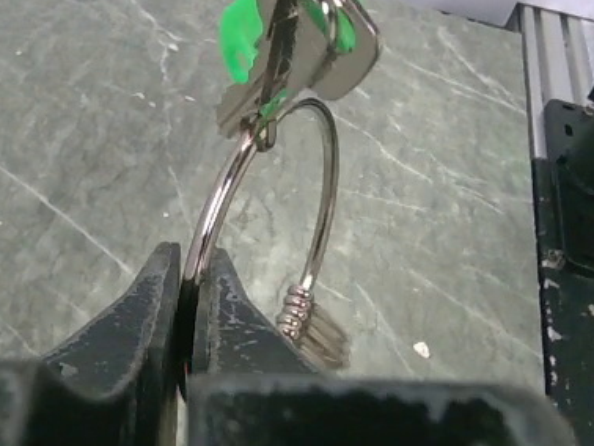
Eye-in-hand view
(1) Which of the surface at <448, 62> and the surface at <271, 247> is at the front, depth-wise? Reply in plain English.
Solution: It's the surface at <271, 247>.
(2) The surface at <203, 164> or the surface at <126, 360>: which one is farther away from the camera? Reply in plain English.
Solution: The surface at <203, 164>, I'd say.
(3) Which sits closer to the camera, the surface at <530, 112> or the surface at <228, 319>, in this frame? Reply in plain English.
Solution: Closer: the surface at <228, 319>
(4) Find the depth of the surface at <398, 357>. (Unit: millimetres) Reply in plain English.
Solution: Looks like 371 mm.
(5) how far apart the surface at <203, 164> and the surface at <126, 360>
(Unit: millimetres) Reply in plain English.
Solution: Somewhere around 374 mm.
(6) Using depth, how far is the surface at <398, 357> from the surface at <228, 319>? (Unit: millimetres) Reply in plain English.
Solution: I get 287 mm.
